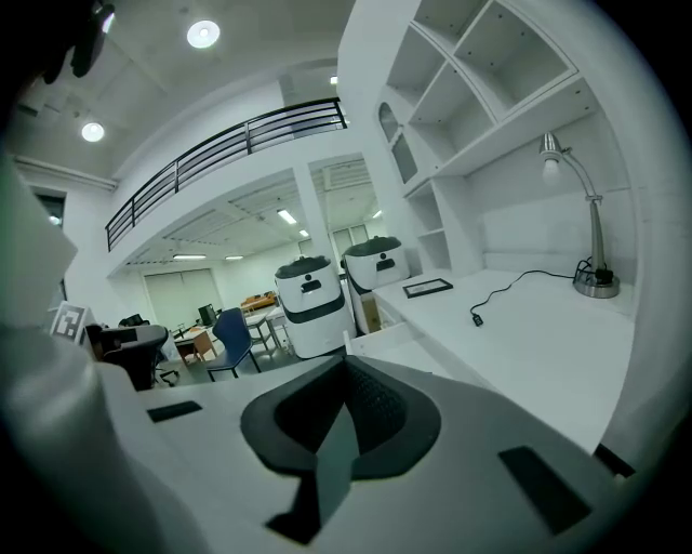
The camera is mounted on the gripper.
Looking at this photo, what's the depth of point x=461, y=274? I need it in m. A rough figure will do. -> It's 0.69 m away.
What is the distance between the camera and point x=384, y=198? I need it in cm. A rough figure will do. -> Roughly 176 cm from the viewpoint.
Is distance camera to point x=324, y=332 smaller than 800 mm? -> No.
